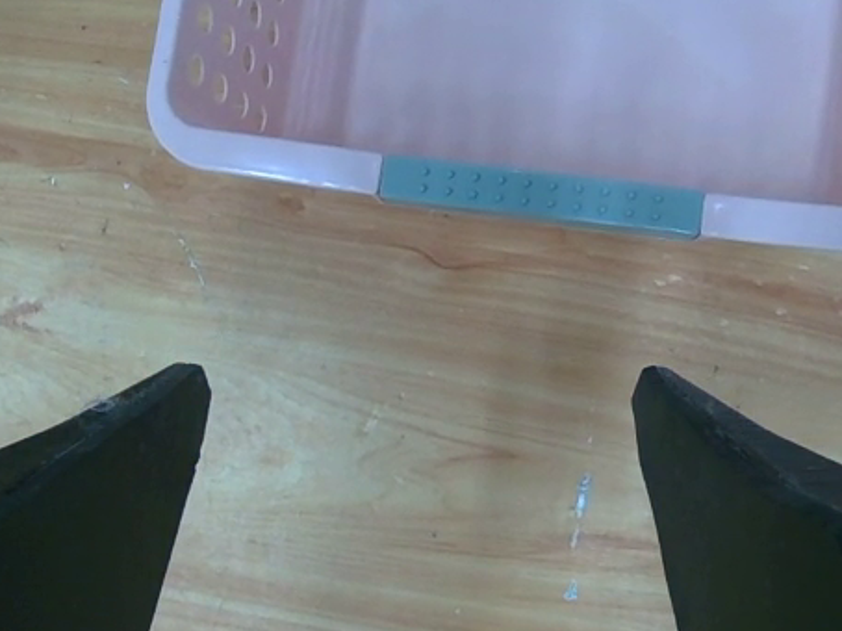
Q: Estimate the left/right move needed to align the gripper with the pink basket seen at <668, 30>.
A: right: 8.1 cm
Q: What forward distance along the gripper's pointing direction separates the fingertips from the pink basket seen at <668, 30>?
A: ~16.5 cm
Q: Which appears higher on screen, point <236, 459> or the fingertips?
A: the fingertips
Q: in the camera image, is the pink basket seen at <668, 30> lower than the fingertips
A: no
